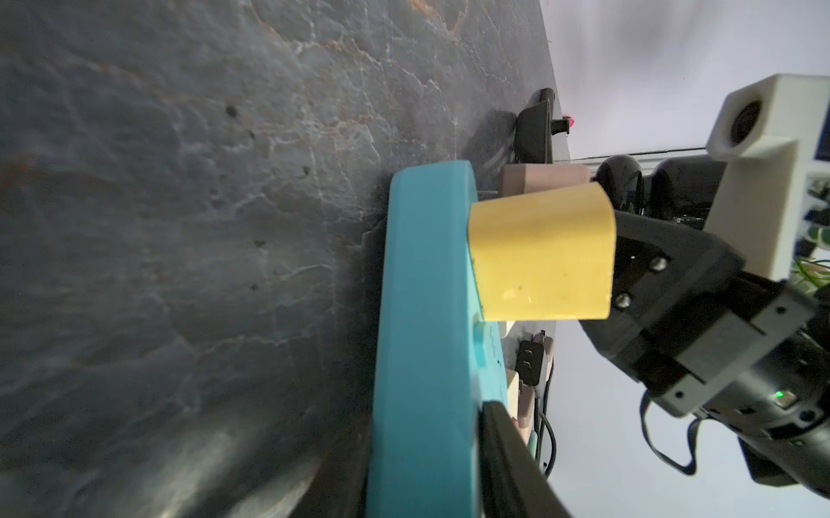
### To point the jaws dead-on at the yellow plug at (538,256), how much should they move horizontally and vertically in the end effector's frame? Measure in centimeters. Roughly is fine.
right 3 centimeters; up 5 centimeters

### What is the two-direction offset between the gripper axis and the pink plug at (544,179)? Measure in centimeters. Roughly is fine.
right 5 centimeters; up 6 centimeters

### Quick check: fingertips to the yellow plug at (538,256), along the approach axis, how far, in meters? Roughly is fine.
0.01 meters

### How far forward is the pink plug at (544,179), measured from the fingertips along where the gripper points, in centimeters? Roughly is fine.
6 centimeters

